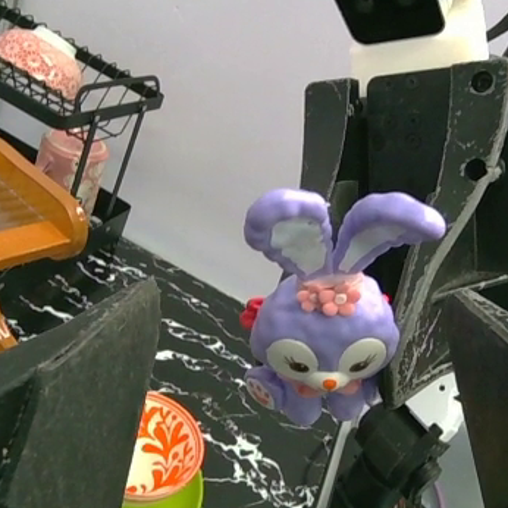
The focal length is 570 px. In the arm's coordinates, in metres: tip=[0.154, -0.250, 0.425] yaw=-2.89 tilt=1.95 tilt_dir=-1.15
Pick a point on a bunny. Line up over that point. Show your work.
Bunny: at (325, 325)
Going straight down, the gripper lands at: (266, 374)
Offset right in the picture ≈ 0.001 m
Offset up in the picture ≈ -0.020 m, ignoring height (the point only appears above the landing spot because of the viewpoint)
Picture right, in the arm's axes = (cos(yaw), sin(yaw)) = (cos(-2.89), sin(-2.89)) = (-0.969, -0.249)
Picture up, in the arm's axes = (-sin(yaw), cos(yaw)) = (0.249, -0.969)
Move = offset right × picture right + offset up × picture up = 0.001 × (-0.969, -0.249) + (-0.020) × (0.249, -0.969) = (-0.006, 0.019) m
New position = tip + move = (0.154, -0.250) + (-0.006, 0.019) = (0.148, -0.231) m
Length of the move = √((-0.006)² + 0.019²) = 0.01992 m
Lined up before the move (within 0.02 m)? 0.01992 < 0.02, so yes
